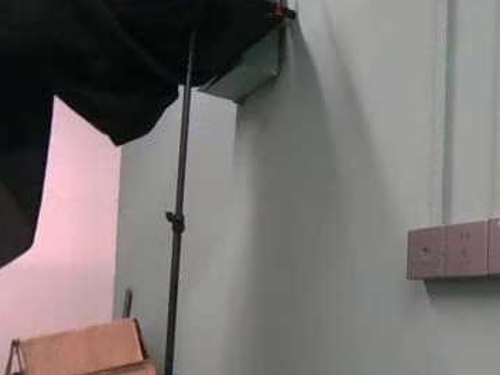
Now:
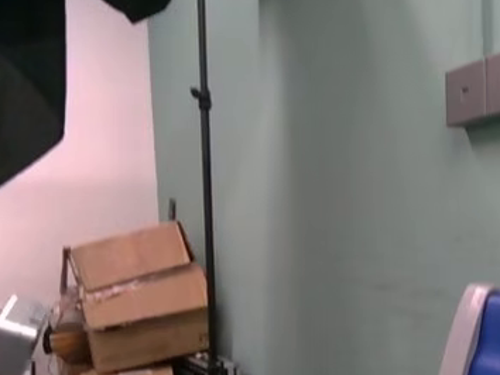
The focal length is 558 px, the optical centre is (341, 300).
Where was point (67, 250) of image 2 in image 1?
[15, 342]
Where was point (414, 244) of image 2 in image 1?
out of view
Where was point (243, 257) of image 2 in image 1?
[198, 361]
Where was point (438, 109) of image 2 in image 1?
[399, 259]
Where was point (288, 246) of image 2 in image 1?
[246, 359]
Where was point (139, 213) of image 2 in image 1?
[93, 300]
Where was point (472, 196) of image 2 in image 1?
[427, 344]
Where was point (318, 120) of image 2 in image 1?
[285, 246]
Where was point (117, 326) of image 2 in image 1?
out of view
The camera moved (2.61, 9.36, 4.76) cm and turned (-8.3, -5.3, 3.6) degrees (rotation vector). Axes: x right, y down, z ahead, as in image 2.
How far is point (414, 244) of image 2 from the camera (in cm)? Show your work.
Match in image 1: out of view, so can't triangulate
Estimated depth: about 102.3 cm
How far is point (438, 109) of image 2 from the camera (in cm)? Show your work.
Match in image 1: (399, 259)
Lens distortion: small
With the camera's turn undone = (399, 259) rotated by (8.3, 5.3, -3.6) degrees = (448, 170)
Disparity in y = 170 - 109 = 61 px
Pixels from centre = 170 - 300 = -130 px
Depth = (focal length * move down - pixels from centre * move ahead) / disparity = (558 * 9.36 - (-130) * 4.76) / 61 = (5222.88 - (-618.8)) / 61 = 5841.68 / 61 = 95.8 cm
